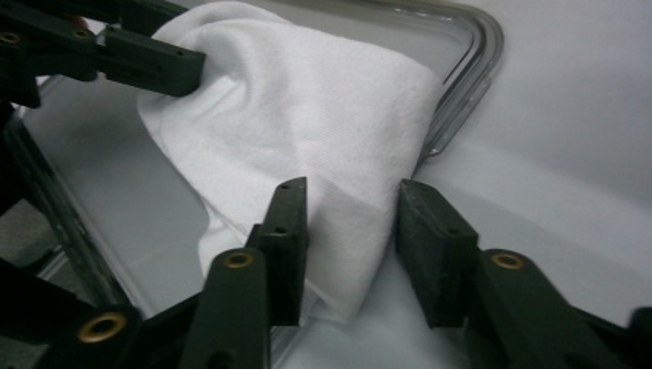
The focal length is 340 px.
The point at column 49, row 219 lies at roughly 18.2 cm from the camera.
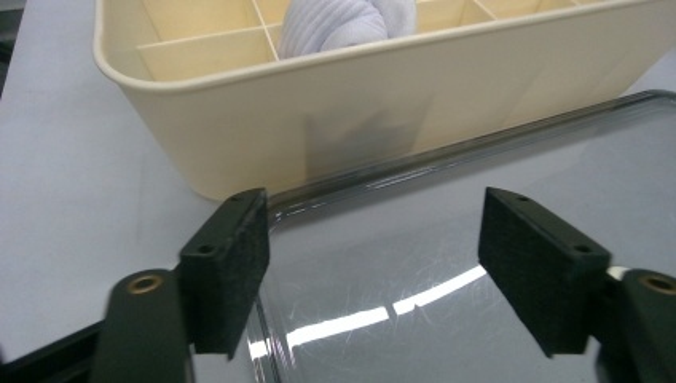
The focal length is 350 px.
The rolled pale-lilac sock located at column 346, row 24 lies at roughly 14.6 cm from the camera.
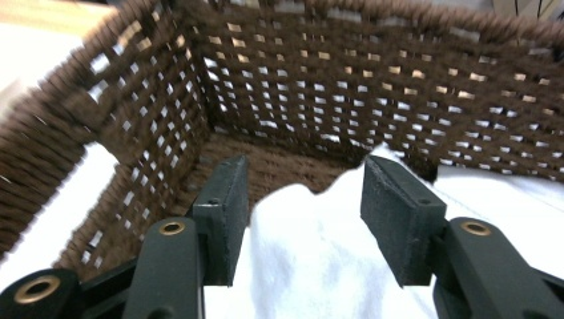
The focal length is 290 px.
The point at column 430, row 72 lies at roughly 14.7 cm from the camera.
